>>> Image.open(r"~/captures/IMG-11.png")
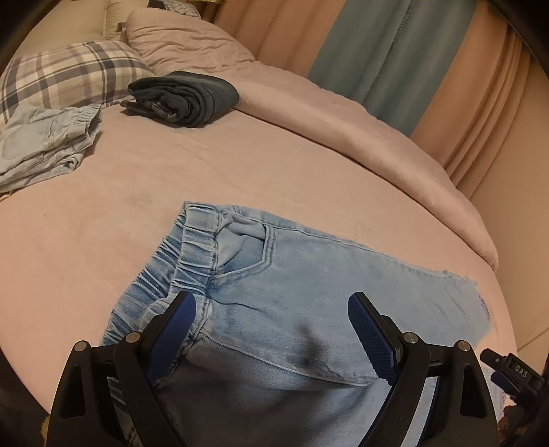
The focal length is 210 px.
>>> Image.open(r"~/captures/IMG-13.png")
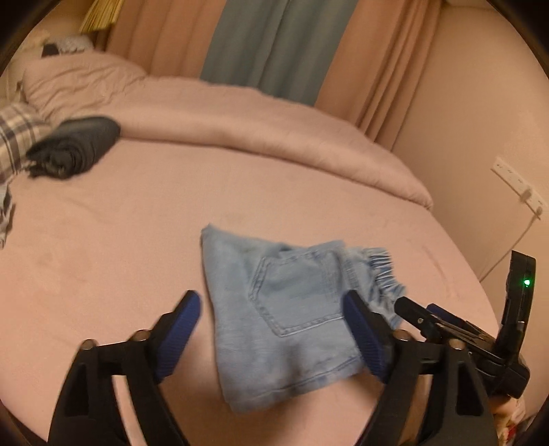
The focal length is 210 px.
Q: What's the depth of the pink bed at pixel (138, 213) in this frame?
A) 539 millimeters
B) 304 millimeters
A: B
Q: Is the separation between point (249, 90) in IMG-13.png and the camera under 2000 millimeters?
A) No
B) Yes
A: B
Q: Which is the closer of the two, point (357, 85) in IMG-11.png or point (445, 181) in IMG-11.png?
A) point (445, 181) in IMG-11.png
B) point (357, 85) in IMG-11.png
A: A
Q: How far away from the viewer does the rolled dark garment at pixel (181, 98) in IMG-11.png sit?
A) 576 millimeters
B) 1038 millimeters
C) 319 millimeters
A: C
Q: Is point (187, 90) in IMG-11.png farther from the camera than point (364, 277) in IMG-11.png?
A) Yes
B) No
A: A
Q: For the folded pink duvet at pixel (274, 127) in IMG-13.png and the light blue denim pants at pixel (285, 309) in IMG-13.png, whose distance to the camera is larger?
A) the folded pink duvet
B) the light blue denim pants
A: A
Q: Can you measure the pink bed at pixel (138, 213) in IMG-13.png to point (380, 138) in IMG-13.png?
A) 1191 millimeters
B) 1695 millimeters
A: B
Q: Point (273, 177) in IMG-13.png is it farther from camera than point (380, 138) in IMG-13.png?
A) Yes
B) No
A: B
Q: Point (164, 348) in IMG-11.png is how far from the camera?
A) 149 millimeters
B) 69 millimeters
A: B
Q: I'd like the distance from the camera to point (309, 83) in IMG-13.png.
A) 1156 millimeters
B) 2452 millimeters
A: A
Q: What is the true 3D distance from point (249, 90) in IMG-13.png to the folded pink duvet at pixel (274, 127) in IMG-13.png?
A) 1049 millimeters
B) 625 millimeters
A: B
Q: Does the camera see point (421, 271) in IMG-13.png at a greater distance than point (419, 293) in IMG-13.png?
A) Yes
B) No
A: A
